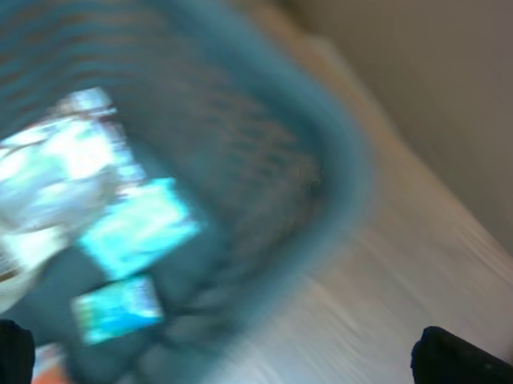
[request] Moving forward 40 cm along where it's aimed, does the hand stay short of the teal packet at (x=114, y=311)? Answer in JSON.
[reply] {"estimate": false}
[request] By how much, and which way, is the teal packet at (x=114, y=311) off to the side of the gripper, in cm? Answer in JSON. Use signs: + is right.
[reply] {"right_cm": -10.8}
